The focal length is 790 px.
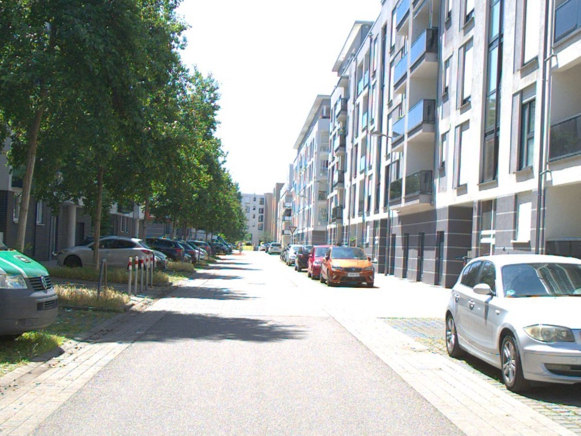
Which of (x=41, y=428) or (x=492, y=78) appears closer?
(x=41, y=428)

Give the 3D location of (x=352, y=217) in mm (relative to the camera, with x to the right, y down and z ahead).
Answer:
(4614, -27, 59080)

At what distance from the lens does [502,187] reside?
2462cm

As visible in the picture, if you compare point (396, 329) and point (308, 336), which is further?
point (396, 329)

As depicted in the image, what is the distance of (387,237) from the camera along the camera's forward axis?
43.1m

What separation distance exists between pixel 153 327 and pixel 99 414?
7.39m

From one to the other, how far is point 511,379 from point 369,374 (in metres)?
1.61

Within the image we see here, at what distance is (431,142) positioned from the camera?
36999 mm

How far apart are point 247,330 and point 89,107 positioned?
651 centimetres

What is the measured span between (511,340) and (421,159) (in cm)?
2847

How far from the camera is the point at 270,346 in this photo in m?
11.8

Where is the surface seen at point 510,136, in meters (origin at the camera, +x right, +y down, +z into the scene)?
(6.54, -2.30, 24.02)

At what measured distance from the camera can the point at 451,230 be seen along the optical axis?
31.0m

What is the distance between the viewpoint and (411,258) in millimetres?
37661

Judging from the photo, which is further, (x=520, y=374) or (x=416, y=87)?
(x=416, y=87)

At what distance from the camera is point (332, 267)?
29566 millimetres

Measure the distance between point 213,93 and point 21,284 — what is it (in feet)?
141

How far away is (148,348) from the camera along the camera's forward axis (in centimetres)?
1116

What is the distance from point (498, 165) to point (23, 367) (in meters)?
18.6

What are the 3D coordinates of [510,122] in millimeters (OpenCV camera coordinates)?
(6534, -2697, 24049)

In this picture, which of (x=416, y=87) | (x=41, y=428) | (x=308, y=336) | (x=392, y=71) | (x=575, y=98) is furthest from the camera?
(x=392, y=71)

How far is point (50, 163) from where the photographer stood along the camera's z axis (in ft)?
62.5

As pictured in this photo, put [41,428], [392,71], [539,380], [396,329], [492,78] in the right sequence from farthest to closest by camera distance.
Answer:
[392,71] > [492,78] > [396,329] > [539,380] > [41,428]
